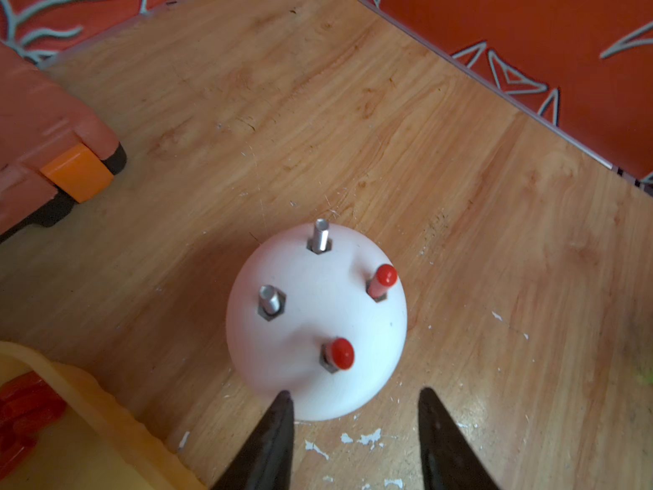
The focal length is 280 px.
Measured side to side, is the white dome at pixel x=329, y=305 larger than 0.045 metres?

Yes.

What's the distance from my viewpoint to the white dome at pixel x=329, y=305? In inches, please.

5.7 inches.

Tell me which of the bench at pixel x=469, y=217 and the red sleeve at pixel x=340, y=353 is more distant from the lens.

The bench.

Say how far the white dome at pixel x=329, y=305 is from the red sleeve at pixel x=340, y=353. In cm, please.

3.2 centimetres.

